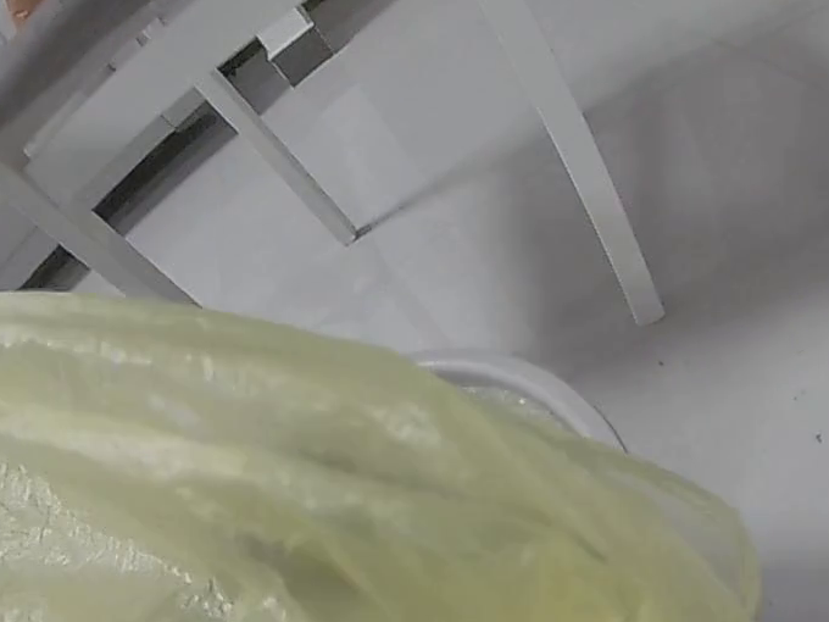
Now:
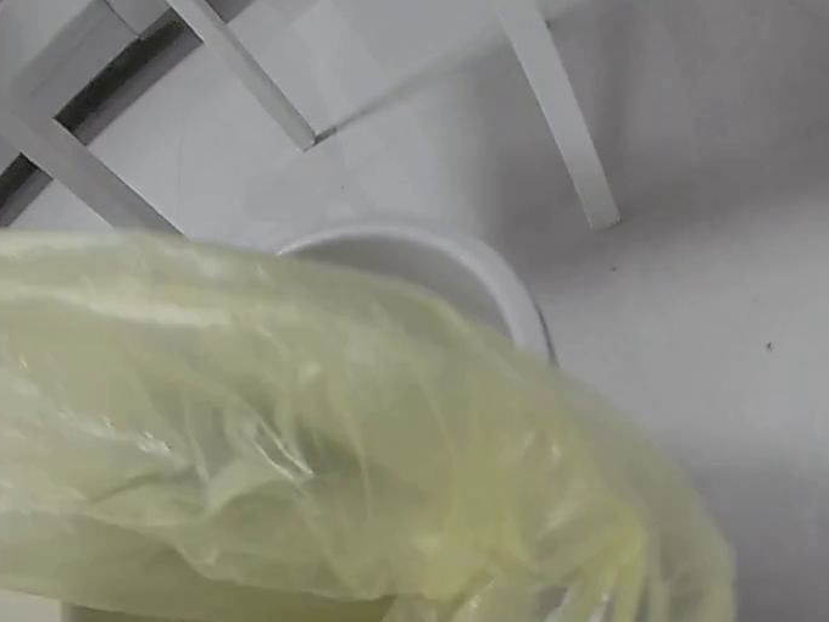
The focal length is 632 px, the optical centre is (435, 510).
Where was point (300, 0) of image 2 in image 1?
[330, 90]
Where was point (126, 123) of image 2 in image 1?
[162, 214]
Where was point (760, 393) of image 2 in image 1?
[812, 485]
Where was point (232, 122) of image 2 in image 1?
[269, 214]
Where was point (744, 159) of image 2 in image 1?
[780, 249]
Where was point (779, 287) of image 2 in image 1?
[824, 378]
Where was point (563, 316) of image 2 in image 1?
[614, 413]
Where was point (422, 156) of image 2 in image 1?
[463, 252]
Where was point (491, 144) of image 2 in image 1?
[531, 240]
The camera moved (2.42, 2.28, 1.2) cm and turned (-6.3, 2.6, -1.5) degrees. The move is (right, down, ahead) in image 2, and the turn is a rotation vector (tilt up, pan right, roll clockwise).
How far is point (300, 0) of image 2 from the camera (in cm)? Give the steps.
Same point in image 1: (330, 90)
Lens distortion: too large to triangulate
Depth ≈ 108.6 cm
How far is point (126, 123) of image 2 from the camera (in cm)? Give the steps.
Same point in image 1: (162, 214)
Lens distortion: too large to triangulate
Depth ≈ 130.0 cm
